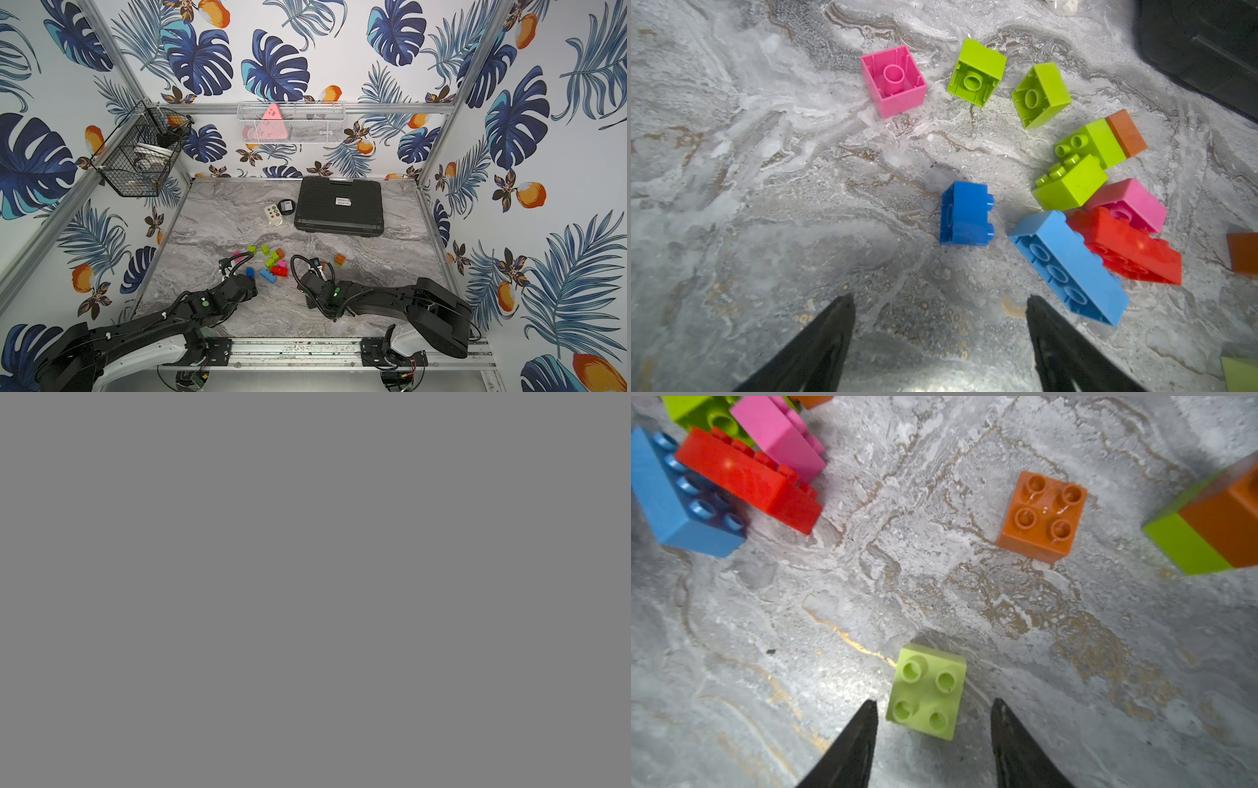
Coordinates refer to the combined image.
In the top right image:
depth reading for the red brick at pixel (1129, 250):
135 millimeters
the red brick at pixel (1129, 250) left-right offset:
117 millimeters to the right
